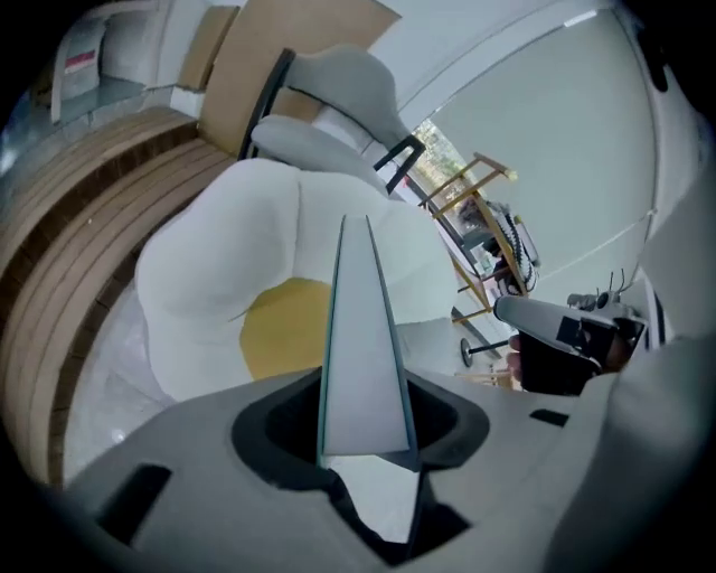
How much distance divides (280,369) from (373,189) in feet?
1.628

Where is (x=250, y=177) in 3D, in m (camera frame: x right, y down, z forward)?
(-0.210, -0.213, 0.261)

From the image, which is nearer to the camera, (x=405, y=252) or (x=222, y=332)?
(x=222, y=332)

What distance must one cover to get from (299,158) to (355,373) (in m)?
0.471

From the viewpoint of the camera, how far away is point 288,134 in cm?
33.4

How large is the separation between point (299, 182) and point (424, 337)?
60.5 cm

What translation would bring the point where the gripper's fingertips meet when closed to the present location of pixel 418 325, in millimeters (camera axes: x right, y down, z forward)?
(218, 90, 486)

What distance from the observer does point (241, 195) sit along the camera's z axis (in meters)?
0.258

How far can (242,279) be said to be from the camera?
302 mm

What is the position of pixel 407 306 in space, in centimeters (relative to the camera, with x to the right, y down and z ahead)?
(17.7, 7.0, 58.5)

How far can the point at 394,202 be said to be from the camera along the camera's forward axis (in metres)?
0.459

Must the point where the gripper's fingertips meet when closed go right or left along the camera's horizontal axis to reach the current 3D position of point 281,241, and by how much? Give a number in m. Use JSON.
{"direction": "left", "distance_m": 0.182}

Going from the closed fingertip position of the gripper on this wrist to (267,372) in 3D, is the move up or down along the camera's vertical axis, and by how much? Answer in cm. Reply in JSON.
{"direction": "down", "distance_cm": 13.5}

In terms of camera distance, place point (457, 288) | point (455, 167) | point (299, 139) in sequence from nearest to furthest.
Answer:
point (299, 139), point (457, 288), point (455, 167)

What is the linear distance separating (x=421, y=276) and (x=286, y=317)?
0.432 m

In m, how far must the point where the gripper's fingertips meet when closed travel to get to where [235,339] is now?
0.334

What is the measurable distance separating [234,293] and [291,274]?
0.570 ft

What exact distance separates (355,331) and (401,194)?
93.3 centimetres

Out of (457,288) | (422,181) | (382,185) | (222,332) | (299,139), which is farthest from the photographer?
(422,181)

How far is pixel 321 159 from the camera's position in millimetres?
387

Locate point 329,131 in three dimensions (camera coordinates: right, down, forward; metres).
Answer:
(-0.133, -0.723, 0.616)

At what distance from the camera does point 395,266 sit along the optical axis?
52.8 centimetres

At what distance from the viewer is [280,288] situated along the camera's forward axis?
1.353ft

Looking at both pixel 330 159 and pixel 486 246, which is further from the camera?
pixel 486 246

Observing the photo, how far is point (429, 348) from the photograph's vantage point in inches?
21.63

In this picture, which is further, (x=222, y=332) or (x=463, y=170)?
(x=463, y=170)

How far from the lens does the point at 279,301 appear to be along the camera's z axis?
0.395 m
